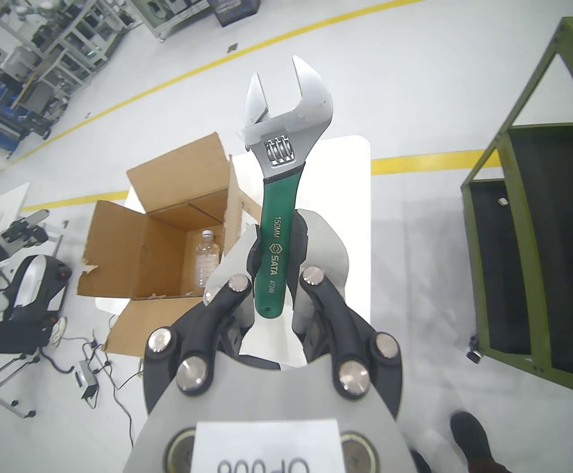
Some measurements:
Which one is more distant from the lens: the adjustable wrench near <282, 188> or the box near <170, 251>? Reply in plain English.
That's the box.

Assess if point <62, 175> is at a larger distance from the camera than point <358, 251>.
Yes

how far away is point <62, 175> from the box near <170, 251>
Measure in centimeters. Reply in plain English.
approx 354 cm

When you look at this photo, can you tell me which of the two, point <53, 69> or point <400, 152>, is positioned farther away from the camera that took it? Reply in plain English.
Point <53, 69> is the more distant one.

